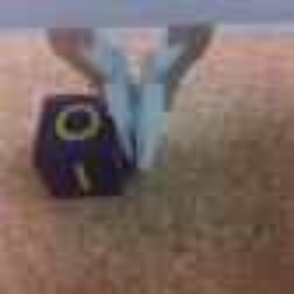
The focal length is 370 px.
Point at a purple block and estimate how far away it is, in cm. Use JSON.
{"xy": [78, 152], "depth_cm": 15.1}
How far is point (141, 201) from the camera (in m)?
0.18
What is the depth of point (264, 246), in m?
0.16
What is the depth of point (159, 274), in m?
0.15
